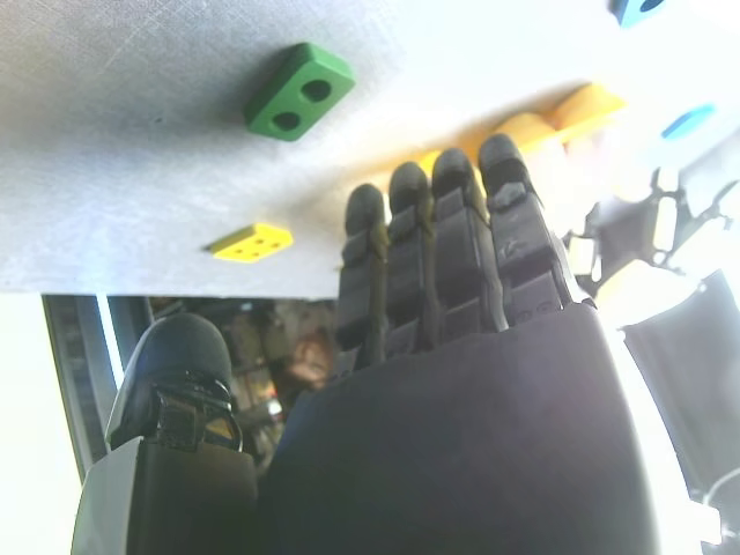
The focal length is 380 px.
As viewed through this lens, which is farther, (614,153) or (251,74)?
(614,153)

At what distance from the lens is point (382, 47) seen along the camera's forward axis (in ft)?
0.473

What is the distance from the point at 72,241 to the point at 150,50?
0.135 metres

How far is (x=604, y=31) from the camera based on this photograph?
0.584ft

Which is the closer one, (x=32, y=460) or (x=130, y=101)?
(x=130, y=101)

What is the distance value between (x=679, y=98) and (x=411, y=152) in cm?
22.3

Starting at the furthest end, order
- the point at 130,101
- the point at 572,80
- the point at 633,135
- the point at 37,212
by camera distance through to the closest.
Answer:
1. the point at 633,135
2. the point at 572,80
3. the point at 37,212
4. the point at 130,101

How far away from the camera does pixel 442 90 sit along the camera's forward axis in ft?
0.598

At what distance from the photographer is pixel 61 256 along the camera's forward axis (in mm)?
206

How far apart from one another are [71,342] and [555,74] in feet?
1.700

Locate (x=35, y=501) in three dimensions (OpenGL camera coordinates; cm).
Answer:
(-34.2, -19.5, -34.9)

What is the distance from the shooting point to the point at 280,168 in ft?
0.652

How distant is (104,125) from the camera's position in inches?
5.26

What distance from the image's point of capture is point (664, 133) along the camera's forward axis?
1.136 ft

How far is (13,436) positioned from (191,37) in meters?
0.435

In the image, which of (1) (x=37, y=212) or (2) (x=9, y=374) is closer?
(1) (x=37, y=212)

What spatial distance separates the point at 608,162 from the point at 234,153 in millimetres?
207

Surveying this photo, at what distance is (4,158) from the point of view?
131 millimetres

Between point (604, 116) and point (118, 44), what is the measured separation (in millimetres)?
223

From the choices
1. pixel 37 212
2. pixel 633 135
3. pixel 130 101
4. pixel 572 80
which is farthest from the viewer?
pixel 633 135

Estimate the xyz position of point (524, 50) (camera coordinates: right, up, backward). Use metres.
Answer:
(0.059, 0.112, -0.173)

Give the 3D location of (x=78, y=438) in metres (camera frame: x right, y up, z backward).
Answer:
(-0.334, -0.151, -0.394)

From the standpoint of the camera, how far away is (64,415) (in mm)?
389
